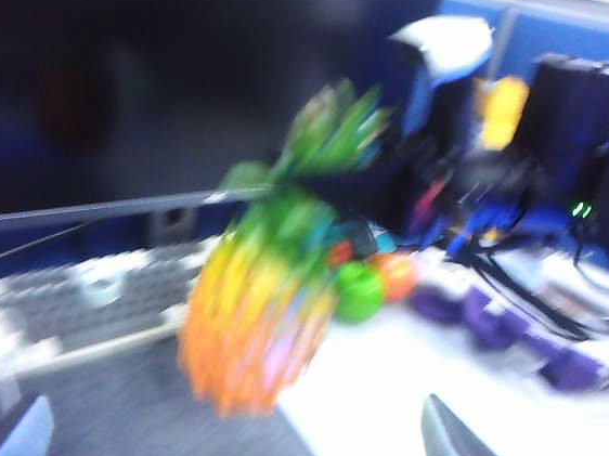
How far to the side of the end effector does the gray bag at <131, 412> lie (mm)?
left 135 mm
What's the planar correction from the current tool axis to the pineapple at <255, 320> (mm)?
left 8 mm, then down 138 mm
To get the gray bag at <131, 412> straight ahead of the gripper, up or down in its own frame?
down
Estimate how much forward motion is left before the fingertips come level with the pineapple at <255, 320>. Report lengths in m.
0.17 m
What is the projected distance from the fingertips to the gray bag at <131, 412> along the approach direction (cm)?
25 cm
